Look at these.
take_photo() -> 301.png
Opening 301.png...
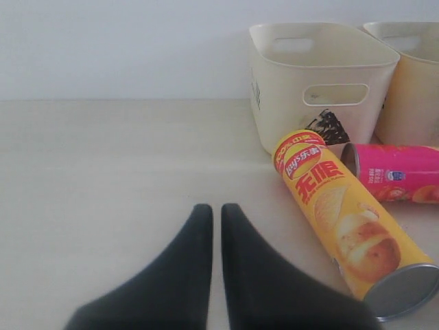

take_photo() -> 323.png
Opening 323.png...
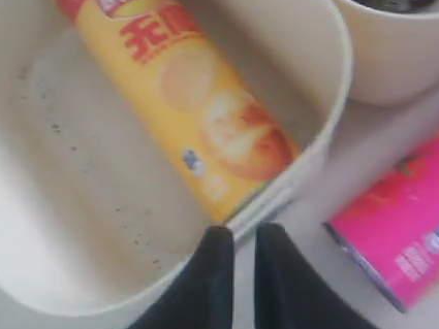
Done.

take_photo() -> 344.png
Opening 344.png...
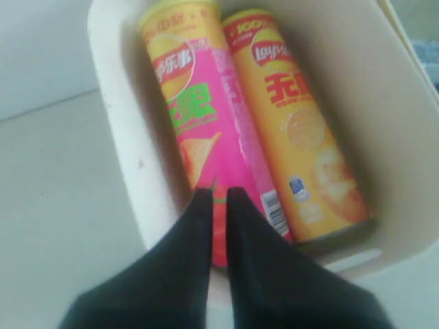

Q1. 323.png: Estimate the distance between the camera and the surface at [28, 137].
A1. 36.4 cm

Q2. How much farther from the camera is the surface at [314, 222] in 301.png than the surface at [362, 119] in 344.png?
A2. 10.2 cm

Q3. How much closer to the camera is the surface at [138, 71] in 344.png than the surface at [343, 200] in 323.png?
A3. 7.0 cm

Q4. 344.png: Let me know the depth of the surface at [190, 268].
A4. 7.3 cm

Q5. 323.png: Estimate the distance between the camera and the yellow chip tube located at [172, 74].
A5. 27.9 cm

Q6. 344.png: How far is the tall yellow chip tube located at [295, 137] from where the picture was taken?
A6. 24.4 cm

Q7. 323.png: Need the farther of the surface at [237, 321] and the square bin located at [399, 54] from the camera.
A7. The surface at [237, 321]

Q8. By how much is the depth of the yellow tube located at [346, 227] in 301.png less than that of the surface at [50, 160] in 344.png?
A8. 9.0 cm

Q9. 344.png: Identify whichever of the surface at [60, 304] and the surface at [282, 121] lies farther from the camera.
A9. The surface at [60, 304]

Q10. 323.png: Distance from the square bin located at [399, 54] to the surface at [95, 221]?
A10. 22.5 cm

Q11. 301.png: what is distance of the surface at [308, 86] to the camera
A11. 41.9 cm

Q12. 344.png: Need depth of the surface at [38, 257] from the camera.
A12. 36.5 cm

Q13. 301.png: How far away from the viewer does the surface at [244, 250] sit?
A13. 8.3 cm

